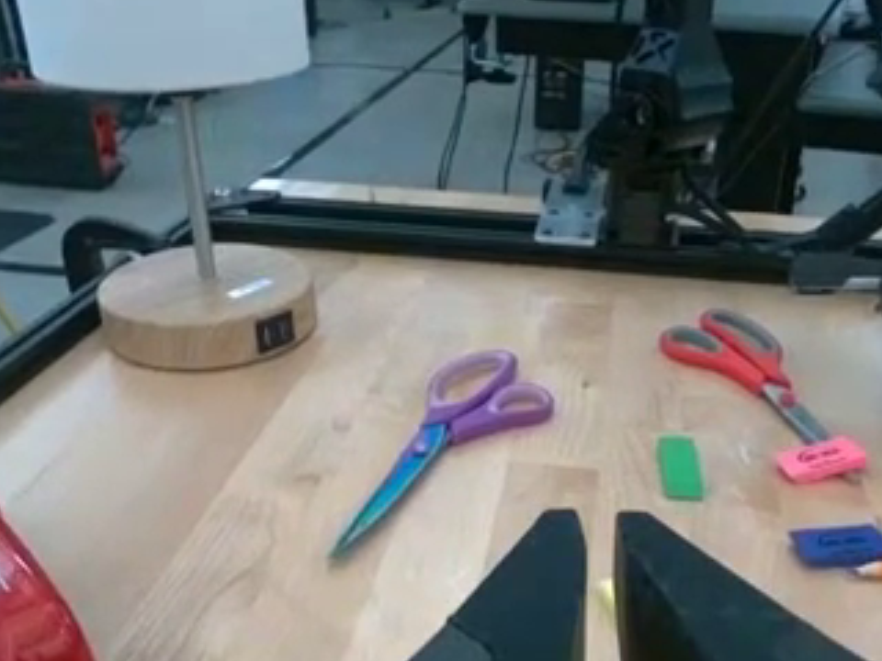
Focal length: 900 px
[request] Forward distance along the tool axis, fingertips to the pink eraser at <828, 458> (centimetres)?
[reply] That'd be 33.9 centimetres.
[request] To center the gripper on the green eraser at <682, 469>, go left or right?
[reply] From what I can see, right.
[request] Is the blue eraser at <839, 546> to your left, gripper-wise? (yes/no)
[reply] No
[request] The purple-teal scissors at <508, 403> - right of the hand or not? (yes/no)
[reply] No
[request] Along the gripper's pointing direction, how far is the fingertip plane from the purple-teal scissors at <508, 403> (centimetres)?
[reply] The purple-teal scissors at <508, 403> is 40.0 centimetres ahead.
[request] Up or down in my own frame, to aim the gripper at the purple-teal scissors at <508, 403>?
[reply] Move down.
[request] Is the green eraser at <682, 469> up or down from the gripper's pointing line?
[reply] It's down.
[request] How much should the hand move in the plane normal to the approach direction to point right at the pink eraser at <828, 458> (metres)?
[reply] It's 0.153 metres right and 0.136 metres down in the gripper's frame.
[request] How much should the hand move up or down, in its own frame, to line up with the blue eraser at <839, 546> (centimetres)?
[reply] Shift 15.0 centimetres down.
